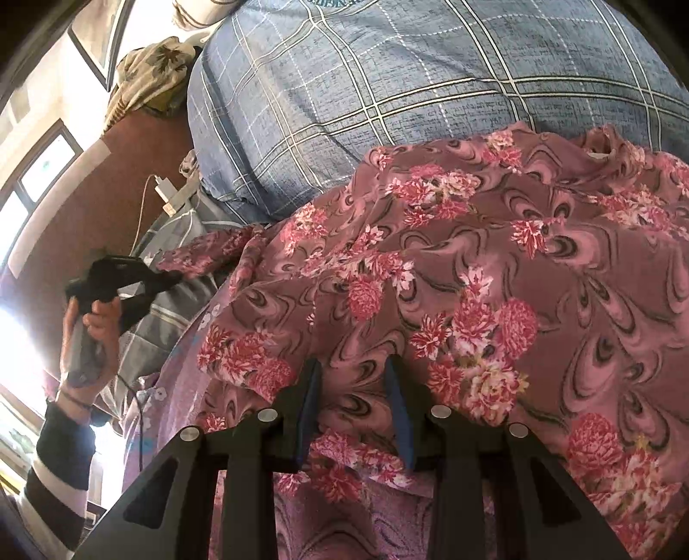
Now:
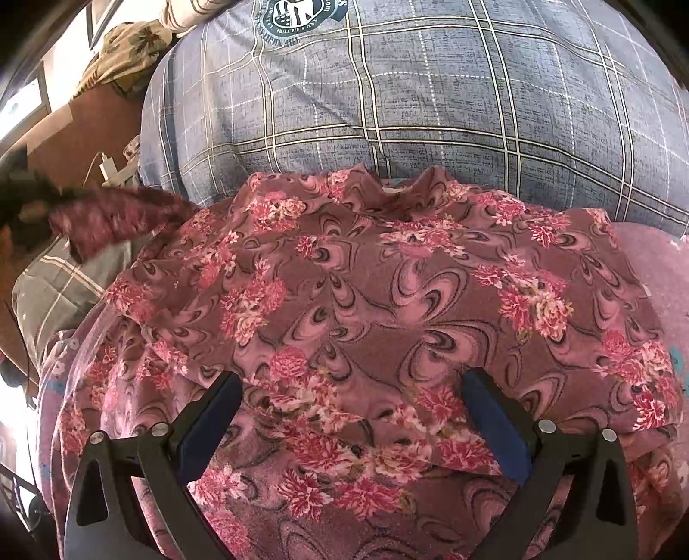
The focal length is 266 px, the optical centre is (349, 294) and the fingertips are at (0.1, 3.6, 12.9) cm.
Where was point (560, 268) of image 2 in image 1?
out of view
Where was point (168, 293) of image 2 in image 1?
[302, 335]
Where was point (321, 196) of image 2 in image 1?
[489, 166]
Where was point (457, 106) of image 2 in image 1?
[589, 53]
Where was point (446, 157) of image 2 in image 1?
[594, 113]
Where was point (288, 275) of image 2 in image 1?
[532, 292]
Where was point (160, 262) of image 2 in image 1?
[269, 286]
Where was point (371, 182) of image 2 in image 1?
[564, 143]
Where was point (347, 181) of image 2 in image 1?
[518, 144]
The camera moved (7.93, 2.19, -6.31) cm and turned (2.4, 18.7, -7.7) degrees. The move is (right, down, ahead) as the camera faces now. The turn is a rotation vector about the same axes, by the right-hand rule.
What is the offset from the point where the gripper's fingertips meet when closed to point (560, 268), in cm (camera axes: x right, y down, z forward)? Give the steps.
In image 1: out of view, so can't triangulate
Depth by eye ≈ 12.7 cm
Right of the camera ≈ 13.3 cm
Down from the camera ≈ -1.6 cm
From the fingertips = (right, down, depth) − fingertips = (13.3, -1.6, 12.7) − (0.1, 3.6, 12.9) = (13.2, -5.2, -0.2) cm
Between the fingers? no
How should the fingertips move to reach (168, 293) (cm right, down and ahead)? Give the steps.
In image 1: (302, 335)
Lens distortion: noticeable, but triangulation still works here
Without the rotation = (302, 335) rotated by (-2.4, -18.7, 7.7) degrees = (196, 339)
Disparity in y = 339 − 293 = 46 px
Pixels from centre = 339 − 294 = 45 px
Depth = (focal length × move down − pixels from centre × move ahead) ÷ disparity = (266 × 2.19 − 45 × (-6.31)) ÷ 46 = (582.54 − (-283.95)) ÷ 46 = 866.49 ÷ 46 = 18.8 cm
Right of the camera ≈ -15.4 cm
Down from the camera ≈ -0.1 cm
From the fingertips = (right, down, depth) − fingertips = (-15.4, -0.1, 18.8) − (0.1, 3.6, 12.9) = (-15.5, -3.7, 5.9) cm
Between the fingers? no
